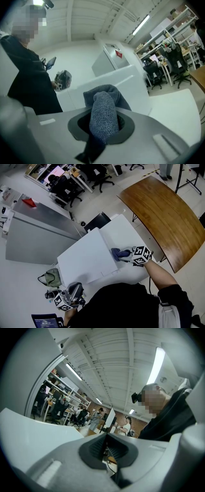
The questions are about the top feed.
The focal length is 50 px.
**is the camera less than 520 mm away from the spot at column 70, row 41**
no

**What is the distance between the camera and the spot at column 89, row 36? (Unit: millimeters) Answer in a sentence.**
The spot at column 89, row 36 lies at roughly 1434 mm from the camera.

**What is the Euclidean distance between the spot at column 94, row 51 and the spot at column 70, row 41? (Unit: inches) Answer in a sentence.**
As the crow flies, the spot at column 94, row 51 to the spot at column 70, row 41 is 33 in.

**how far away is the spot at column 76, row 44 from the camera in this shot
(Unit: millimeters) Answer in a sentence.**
The distance between the lens and the spot at column 76, row 44 is 1194 mm.

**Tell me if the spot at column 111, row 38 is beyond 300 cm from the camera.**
no

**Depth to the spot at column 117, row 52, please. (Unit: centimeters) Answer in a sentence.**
The camera is separated from the spot at column 117, row 52 by 70 cm.

